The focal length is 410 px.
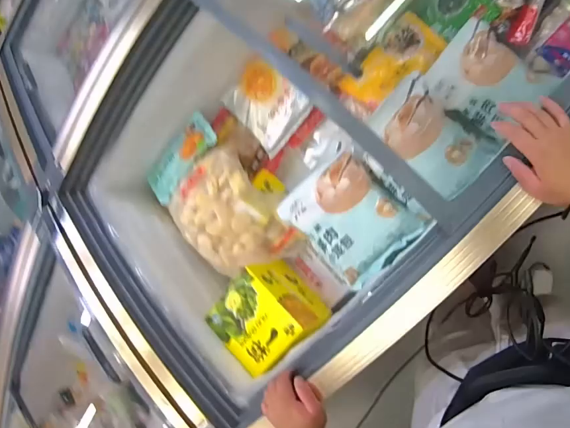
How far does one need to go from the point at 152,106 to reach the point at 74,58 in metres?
0.646

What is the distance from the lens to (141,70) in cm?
78.4

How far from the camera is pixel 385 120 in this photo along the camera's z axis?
29.07 inches

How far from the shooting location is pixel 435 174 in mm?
644

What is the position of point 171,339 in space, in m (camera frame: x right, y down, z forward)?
(-0.236, 0.250, 0.780)

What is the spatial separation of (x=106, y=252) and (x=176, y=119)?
13.98 inches

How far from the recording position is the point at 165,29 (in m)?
0.742

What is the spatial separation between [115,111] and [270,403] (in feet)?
2.191

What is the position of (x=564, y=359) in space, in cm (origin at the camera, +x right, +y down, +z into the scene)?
(30.0, 15.9, 34.4)

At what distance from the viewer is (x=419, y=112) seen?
681 millimetres

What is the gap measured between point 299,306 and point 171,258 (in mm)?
320

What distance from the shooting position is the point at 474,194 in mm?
497

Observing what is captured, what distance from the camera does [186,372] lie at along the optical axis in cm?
75.4

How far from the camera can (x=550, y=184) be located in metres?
0.395

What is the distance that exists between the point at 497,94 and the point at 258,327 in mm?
653

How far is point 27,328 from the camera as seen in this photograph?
1.124 metres

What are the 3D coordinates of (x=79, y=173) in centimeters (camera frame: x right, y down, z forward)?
(-49.4, -9.8, 88.1)
